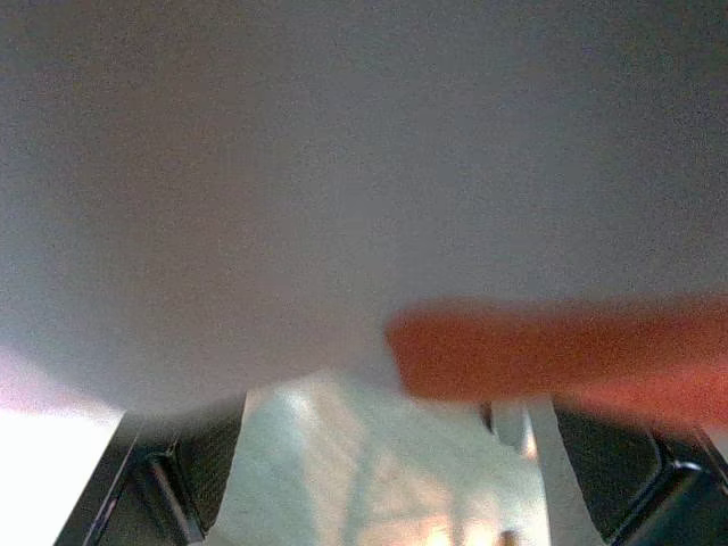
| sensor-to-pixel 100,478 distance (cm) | 6.5 |
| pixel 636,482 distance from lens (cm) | 7.2 |
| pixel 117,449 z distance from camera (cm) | 6.8 |
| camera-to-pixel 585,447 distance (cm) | 8.7 |
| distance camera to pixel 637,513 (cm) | 7.2 |
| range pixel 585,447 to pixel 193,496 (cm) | 7.0 |
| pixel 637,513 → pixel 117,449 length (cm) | 8.1 |
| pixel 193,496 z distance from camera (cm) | 7.6 |
